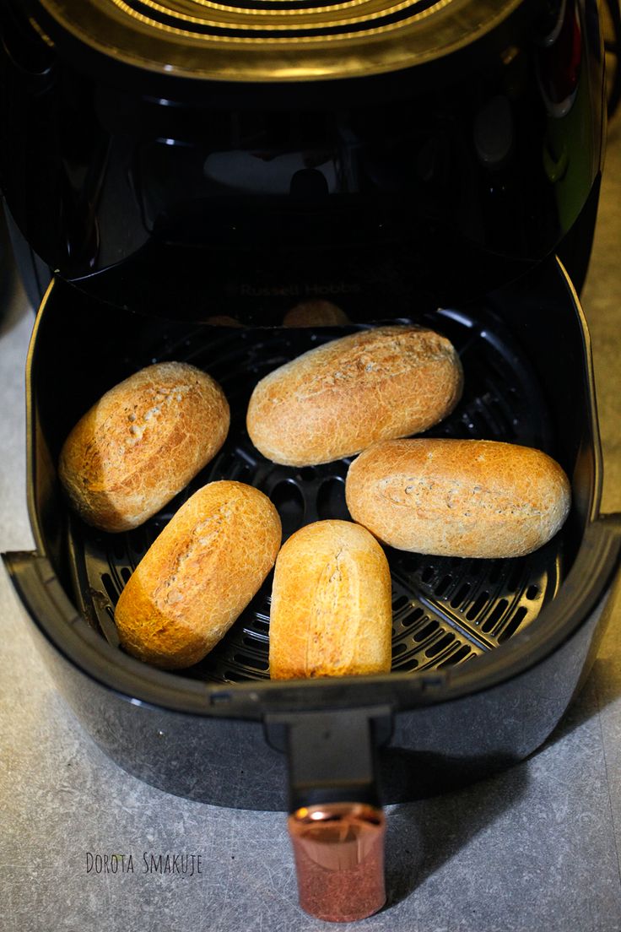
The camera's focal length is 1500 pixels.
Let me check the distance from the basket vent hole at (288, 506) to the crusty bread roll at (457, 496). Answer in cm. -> About 9.1 cm.
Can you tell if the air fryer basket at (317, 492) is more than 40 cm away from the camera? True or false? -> true
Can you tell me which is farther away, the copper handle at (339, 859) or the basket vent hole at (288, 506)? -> The basket vent hole is deeper.
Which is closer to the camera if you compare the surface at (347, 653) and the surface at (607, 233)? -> The nearer one is the surface at (347, 653).
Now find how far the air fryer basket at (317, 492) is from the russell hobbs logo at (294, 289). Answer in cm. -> The distance is about 11.4 cm.
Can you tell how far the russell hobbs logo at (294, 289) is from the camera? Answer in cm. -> The russell hobbs logo at (294, 289) sits about 64.8 cm away.
